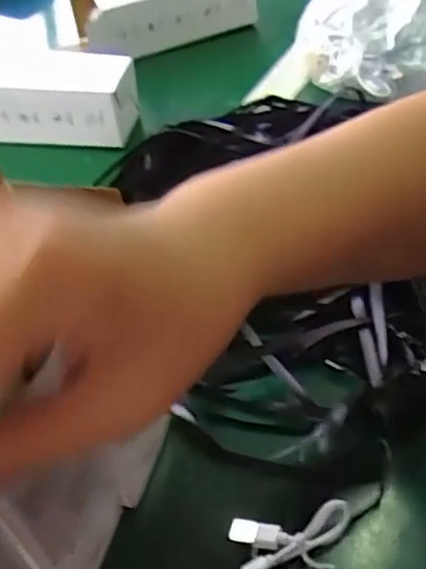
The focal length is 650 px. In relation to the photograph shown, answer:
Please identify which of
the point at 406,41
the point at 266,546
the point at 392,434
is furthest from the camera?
the point at 406,41

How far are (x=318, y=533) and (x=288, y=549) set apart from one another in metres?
0.02

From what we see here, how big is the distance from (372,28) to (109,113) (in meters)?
0.27

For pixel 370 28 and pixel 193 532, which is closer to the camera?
pixel 193 532

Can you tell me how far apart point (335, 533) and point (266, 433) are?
0.08 metres

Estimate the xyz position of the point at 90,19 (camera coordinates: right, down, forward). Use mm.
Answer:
(-132, -286, 697)

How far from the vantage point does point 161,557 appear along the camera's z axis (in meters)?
0.38

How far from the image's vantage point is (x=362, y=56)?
617 millimetres

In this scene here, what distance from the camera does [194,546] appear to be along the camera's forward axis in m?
0.39

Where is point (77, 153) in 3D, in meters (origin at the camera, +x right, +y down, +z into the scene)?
(-0.132, -0.127, 0.623)

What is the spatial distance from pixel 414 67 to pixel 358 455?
0.40 meters

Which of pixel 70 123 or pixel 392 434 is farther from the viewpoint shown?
pixel 70 123

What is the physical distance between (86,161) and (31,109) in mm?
70

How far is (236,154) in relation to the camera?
1.890 ft

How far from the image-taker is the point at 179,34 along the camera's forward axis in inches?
28.30

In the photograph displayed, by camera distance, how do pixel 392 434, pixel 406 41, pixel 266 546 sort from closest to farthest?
pixel 266 546 < pixel 392 434 < pixel 406 41

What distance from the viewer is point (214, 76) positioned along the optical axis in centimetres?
71.4

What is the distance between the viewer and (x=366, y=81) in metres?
0.61

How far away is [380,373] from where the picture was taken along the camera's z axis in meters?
0.42

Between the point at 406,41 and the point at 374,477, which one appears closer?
the point at 374,477

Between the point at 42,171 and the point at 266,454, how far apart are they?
38.0 cm

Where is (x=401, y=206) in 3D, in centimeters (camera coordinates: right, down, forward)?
(8.3, -3.4, 28.9)

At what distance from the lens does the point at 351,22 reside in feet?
2.03
